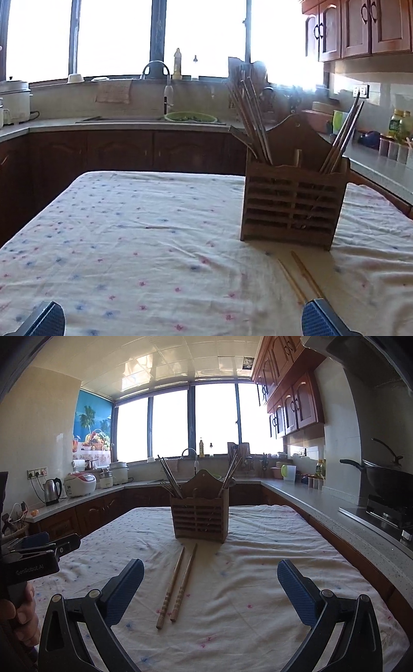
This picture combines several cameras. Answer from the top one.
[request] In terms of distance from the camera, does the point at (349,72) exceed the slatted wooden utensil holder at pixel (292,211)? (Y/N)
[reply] Y
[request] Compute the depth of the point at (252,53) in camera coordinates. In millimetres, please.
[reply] Approx. 2073mm
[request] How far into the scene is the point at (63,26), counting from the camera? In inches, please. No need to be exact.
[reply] Approx. 75in
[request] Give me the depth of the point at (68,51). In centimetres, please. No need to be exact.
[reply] Approx. 196cm
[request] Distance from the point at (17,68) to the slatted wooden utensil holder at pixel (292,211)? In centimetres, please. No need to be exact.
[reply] Approx. 244cm
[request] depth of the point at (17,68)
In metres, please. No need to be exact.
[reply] Approx. 1.94m
